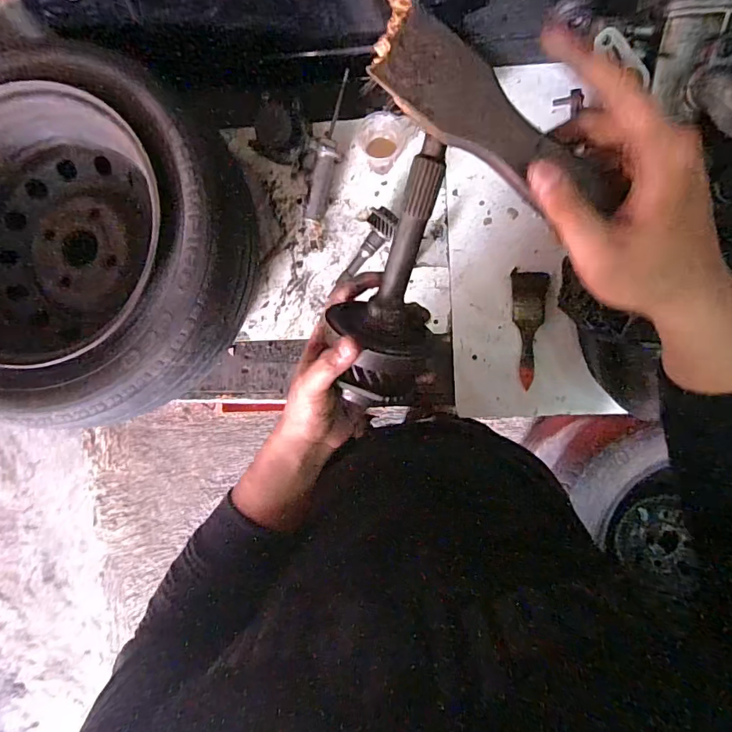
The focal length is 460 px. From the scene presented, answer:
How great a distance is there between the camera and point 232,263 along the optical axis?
0.661m

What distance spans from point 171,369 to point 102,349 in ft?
0.300

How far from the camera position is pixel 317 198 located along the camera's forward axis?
746mm

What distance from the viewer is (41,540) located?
62.49 inches

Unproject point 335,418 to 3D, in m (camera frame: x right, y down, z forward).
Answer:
(-0.024, 0.042, 0.377)

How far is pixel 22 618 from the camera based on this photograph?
5.005 feet

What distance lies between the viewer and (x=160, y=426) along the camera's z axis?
4.731 feet

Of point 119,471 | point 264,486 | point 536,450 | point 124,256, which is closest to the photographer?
point 264,486

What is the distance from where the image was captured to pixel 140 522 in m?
1.452

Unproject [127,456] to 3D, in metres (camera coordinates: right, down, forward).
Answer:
(-0.741, 0.281, 1.443)

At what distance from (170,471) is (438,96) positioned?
4.757 feet

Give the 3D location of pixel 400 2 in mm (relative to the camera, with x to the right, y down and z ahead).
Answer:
(18, -191, 243)

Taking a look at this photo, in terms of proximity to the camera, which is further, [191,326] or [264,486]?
[191,326]

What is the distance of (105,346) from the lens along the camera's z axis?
0.614 m

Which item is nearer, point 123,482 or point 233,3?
point 233,3

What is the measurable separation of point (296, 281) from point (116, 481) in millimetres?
1058

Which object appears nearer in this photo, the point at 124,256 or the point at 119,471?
the point at 124,256

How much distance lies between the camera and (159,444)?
144.8 centimetres

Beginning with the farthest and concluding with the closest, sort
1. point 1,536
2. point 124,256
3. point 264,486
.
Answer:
point 1,536 > point 124,256 > point 264,486

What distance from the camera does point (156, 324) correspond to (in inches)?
24.03

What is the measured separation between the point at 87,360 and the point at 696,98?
747 mm

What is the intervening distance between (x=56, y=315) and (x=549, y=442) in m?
1.097

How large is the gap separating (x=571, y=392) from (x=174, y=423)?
46.10 inches
